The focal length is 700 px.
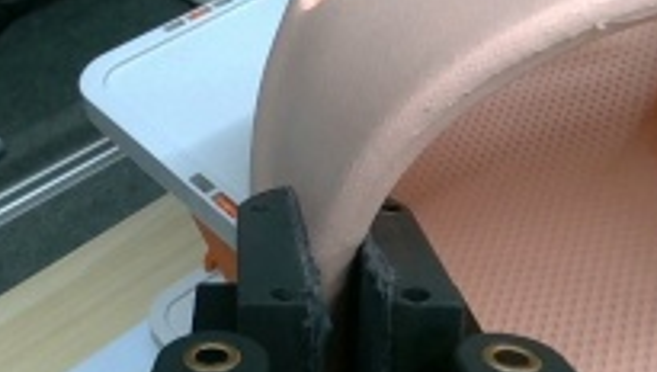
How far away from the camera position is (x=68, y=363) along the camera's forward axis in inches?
15.35

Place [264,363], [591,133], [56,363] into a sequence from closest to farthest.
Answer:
[264,363]
[591,133]
[56,363]

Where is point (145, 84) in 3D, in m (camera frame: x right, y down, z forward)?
(-0.071, -0.039, 0.262)

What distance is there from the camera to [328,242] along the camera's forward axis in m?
0.094

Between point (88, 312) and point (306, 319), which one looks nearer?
point (306, 319)

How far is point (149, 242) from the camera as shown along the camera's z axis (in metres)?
0.456

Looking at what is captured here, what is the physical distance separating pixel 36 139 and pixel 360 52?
1.524m

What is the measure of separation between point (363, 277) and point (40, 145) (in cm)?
152.6

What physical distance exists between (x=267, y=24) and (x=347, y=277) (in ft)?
0.703

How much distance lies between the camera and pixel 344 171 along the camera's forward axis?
0.093 metres

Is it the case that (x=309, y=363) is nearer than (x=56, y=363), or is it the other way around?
(x=309, y=363)

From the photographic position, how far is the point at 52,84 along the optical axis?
1.618 metres

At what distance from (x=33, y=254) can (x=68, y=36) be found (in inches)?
29.08

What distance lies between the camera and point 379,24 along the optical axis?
10.8cm

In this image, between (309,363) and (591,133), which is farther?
(591,133)

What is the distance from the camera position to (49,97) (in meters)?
1.585

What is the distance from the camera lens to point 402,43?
97 millimetres

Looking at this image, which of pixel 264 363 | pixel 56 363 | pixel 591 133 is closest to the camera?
pixel 264 363

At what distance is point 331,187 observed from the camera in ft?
0.311

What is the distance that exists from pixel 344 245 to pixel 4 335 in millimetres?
376

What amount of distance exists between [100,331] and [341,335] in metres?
0.349

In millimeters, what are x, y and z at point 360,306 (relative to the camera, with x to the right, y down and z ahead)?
(4, 16, 90)

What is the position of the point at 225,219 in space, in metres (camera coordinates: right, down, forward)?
(-0.032, 0.011, 0.215)
